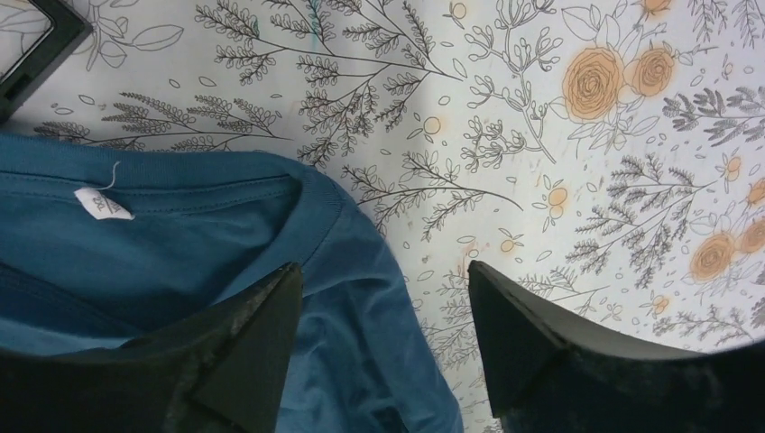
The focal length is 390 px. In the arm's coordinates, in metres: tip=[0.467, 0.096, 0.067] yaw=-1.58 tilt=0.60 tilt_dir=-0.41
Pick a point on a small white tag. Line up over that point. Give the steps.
Small white tag: pixel (102, 207)
Spot straight below the gripper: (362, 230)
Error right in the image ≈ -0.106 m
Error up in the image ≈ 0.022 m
Image right, in the arm's axes = (cos(yaw), sin(yaw)) = (cos(-1.58), sin(-1.58)) = (-0.009, -1.000)
Image up, in the arm's axes = (-sin(yaw), cos(yaw)) = (1.000, -0.009)
Move = error right × image right + error up × image up = -0.106 × (-0.009, -1.000) + 0.022 × (1.000, -0.009) = (0.023, 0.106) m
Goal = tip + move = (0.467, 0.096) + (0.023, 0.106) = (0.490, 0.202) m
Length of the move = √(0.023² + 0.106²) = 0.108 m
Lined up before moving (within 0.02 m)? 0.108 ≥ 0.02, so no
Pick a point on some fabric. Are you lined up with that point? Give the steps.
Fabric: pixel (240, 212)
Spot straight below the gripper: (362, 230)
Error right in the image ≈ -0.055 m
Error up in the image ≈ 0.011 m
Image right, in the arm's axes = (cos(yaw), sin(yaw)) = (cos(-1.58), sin(-1.58)) = (-0.009, -1.000)
Image up, in the arm's axes = (-sin(yaw), cos(yaw)) = (1.000, -0.009)
Move = error right × image right + error up × image up = -0.055 × (-0.009, -1.000) + 0.011 × (1.000, -0.009) = (0.011, 0.055) m
Goal = tip + move = (0.467, 0.096) + (0.011, 0.055) = (0.478, 0.151) m
Length of the move = √(0.011² + 0.055²) = 0.056 m
Lined up (within 0.02 m)? 0.056 ≥ 0.02, so no
